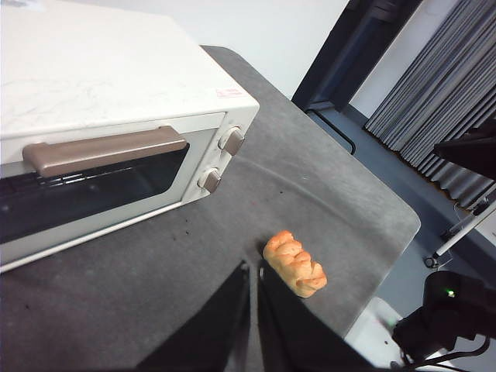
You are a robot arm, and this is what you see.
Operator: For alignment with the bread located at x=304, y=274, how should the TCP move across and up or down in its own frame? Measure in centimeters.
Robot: right: 7.2 cm, then down: 22.9 cm
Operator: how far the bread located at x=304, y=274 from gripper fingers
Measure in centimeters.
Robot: 40.9 cm
